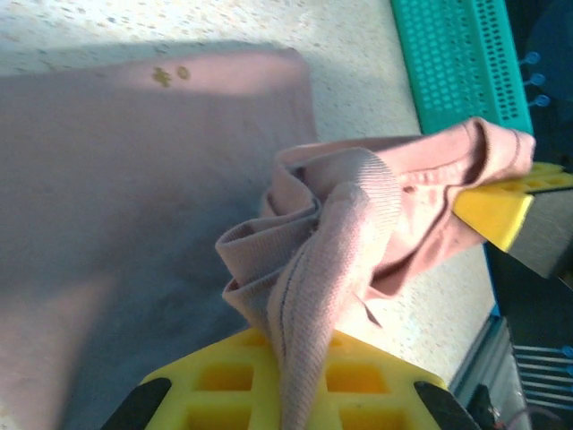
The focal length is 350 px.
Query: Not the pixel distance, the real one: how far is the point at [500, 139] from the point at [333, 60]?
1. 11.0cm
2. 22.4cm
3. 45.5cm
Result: 2
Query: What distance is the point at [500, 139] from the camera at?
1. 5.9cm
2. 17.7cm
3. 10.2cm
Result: 2
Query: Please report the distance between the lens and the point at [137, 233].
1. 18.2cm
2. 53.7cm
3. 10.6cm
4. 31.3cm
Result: 1
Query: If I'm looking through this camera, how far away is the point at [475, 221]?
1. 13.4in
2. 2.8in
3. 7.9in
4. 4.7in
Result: 3
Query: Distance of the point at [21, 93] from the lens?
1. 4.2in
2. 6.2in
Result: 2
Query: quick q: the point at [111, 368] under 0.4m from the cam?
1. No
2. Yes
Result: 2
